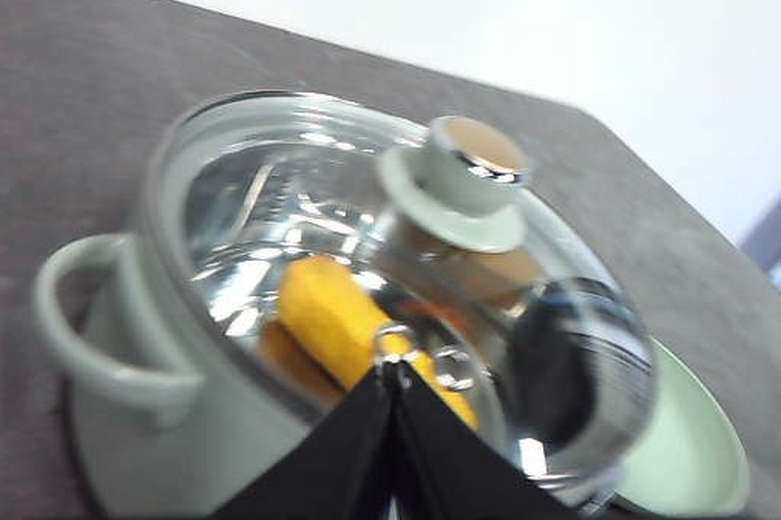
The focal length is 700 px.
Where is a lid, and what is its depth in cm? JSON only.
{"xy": [267, 179], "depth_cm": 36.4}
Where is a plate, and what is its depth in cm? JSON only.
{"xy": [686, 468], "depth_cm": 49.4}
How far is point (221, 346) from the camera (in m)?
0.218
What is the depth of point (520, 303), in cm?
35.8
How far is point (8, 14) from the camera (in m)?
0.576
